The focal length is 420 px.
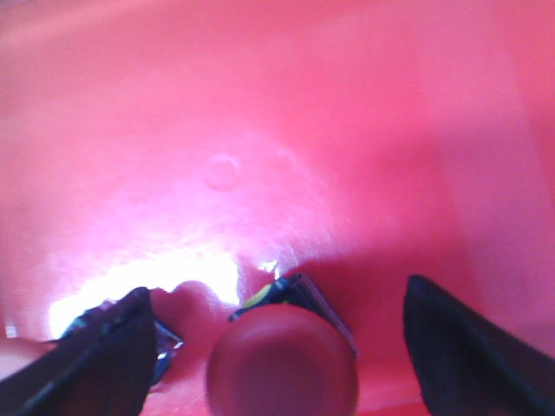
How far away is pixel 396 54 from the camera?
0.592 ft

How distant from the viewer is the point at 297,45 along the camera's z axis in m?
0.187

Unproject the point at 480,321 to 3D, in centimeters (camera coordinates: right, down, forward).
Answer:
(4.2, 2.6, 9.0)

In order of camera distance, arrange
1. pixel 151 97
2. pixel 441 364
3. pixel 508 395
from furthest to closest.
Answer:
1. pixel 151 97
2. pixel 441 364
3. pixel 508 395

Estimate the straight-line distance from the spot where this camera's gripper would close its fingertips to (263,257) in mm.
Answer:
65

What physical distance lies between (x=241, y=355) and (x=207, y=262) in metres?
0.082

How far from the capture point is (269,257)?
0.182m

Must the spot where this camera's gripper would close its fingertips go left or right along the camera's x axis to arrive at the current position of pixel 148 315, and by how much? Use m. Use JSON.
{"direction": "left", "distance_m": 0.034}

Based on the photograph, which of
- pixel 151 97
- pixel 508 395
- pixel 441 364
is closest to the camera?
pixel 508 395

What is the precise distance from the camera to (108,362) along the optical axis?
88 mm

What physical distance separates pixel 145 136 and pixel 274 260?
0.081m

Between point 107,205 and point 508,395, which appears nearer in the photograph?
point 508,395

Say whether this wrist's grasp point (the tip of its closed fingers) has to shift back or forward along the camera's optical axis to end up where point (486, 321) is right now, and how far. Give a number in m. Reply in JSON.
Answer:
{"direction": "back", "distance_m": 0.027}

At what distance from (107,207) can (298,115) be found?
0.314ft

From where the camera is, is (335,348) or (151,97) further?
(151,97)

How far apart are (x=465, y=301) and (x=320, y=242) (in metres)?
0.062

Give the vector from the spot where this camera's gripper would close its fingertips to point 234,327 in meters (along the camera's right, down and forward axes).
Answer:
(-0.013, 0.002, -0.006)

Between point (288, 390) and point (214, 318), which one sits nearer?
point (288, 390)

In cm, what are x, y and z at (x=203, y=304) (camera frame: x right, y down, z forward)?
(-3.3, 4.6, 18.4)

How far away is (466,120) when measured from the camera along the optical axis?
0.575ft

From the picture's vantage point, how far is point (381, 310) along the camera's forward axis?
17.4cm

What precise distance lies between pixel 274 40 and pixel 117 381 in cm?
14.9

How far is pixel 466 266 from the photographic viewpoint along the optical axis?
0.562 feet

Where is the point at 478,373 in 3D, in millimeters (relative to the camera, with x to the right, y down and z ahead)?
(37, 32, 79)

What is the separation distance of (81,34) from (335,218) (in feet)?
0.479

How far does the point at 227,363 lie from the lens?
10.8 cm

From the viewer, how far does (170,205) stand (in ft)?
0.620
